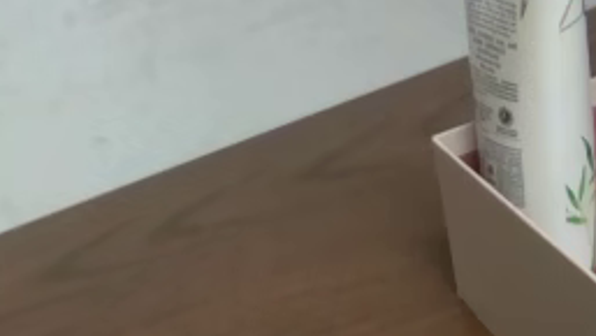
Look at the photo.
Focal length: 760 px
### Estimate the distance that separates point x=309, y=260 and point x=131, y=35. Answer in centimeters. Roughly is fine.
About 24 cm

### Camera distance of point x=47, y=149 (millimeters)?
About 586 mm

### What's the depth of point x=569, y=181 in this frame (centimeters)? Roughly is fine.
About 32 cm

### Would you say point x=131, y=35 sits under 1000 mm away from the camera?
Yes

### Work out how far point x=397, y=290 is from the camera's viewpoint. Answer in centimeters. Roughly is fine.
About 41 cm

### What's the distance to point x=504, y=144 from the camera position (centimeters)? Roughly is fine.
About 33 cm

